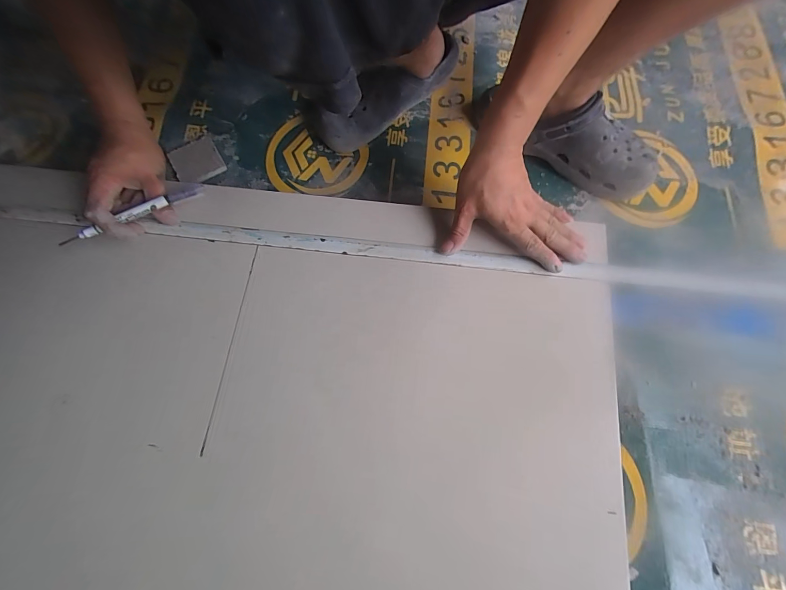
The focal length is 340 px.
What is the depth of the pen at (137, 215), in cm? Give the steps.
Opposite edges: (59, 243), (201, 185)
Real size across the view ≈ 18.5 cm
Size in the image = √((201 − 59)² + (243 − 185)²) = 153 px
Depth = focal length × real size / size in the image = 340 × 18.5 / 153 = 41.1 cm
